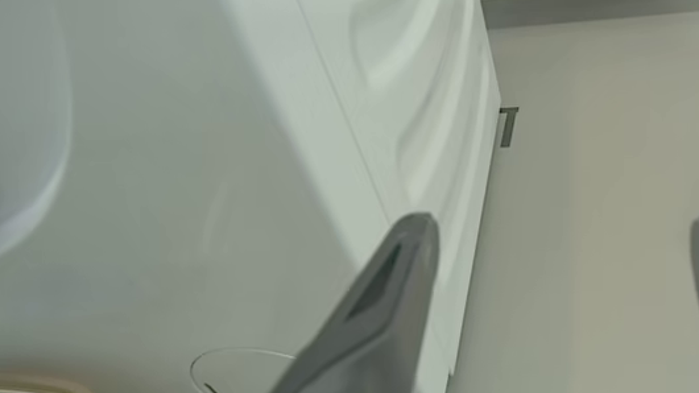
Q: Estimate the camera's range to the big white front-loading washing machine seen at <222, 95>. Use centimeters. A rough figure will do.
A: 33 centimeters
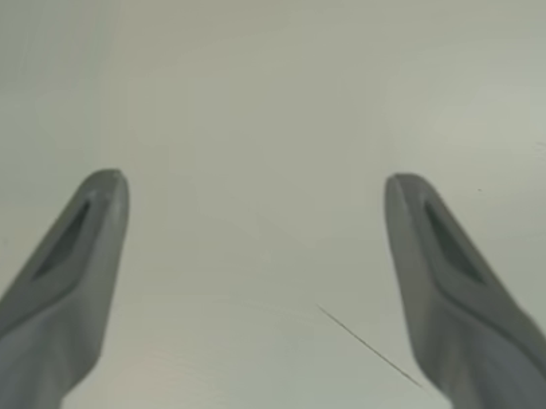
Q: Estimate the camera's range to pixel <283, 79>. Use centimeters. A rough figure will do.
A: 42 centimeters
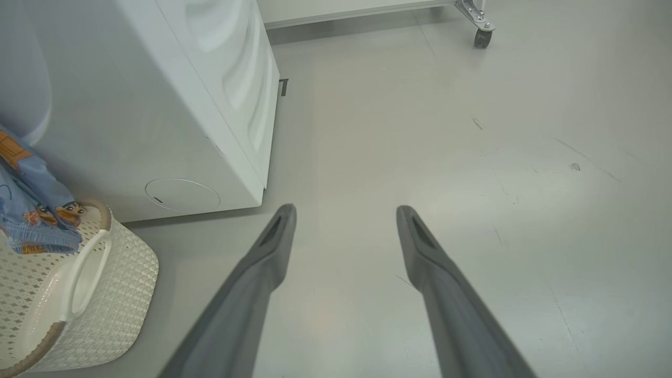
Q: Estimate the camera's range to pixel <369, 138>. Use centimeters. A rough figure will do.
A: 59 centimeters
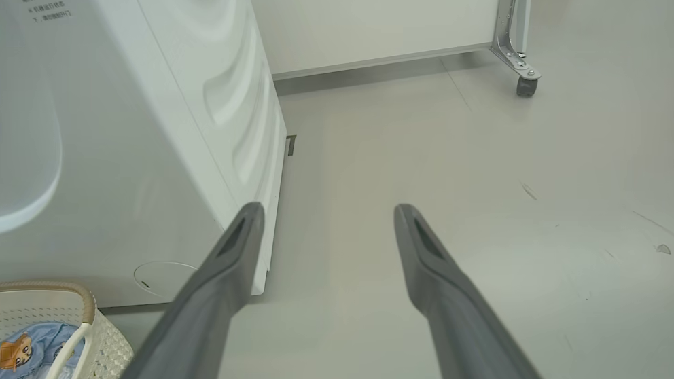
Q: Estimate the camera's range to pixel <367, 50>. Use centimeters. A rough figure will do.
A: 88 centimeters
